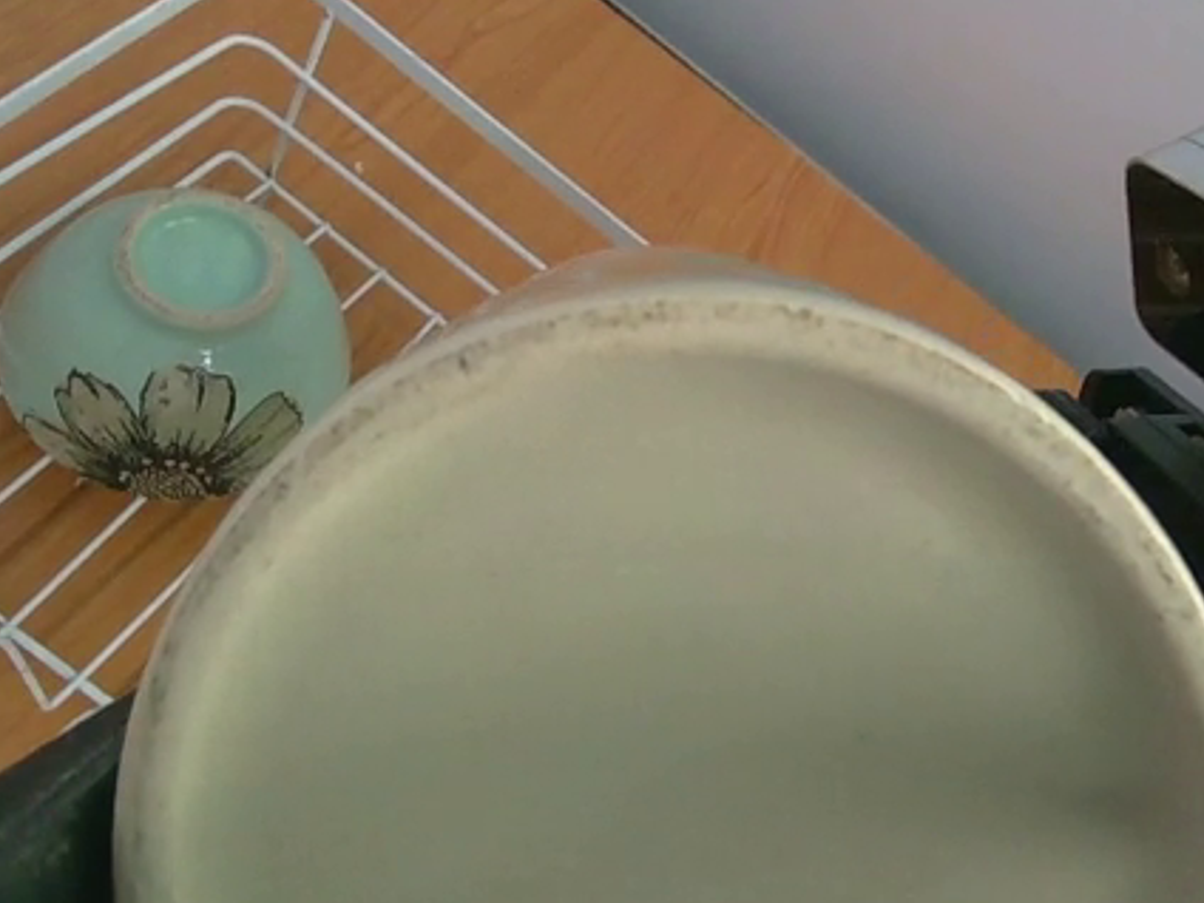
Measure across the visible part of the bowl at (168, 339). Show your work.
True size: about 10.8 cm
Edges: (48, 455), (289, 230)
Size in pixels = sqrt((289 - 48)^2 + (455 - 230)^2) = 330 px
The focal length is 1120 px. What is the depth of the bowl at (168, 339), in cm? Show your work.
Depth = focal length * true size / size in pixels = 1120 * 10.8 / 330 = 36.7 cm
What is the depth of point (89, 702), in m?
0.089
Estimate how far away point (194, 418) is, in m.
0.361
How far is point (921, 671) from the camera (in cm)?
7.6
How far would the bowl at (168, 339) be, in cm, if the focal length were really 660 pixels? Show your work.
Depth = focal length * true size / size in pixels = 660 * 10.8 / 330 = 21.6 cm
